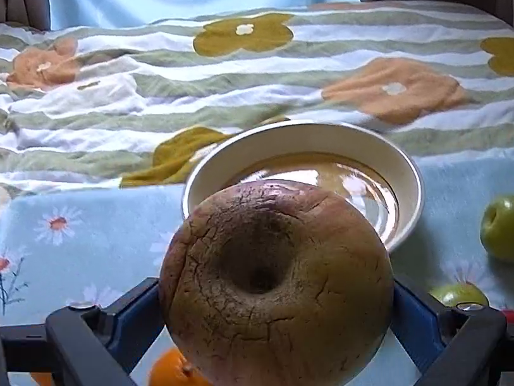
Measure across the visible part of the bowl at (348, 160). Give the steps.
Physical size ≈ 19.6 cm
Opposite edges: (203, 159), (422, 197)
Size in the image = √((422 − 203)² + (197 − 159)²) = 222 px
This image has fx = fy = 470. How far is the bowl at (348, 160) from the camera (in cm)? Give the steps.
Depth = focal length × physical size ÷ size in the image = 470 × 19.6 ÷ 222 = 41.5 cm
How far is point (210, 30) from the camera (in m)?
1.218
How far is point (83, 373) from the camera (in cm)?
7.3
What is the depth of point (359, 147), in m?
0.441
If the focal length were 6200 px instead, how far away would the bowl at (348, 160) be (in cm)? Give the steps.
Depth = focal length × physical size ÷ size in the image = 6200 × 19.6 ÷ 222 = 547.4 cm
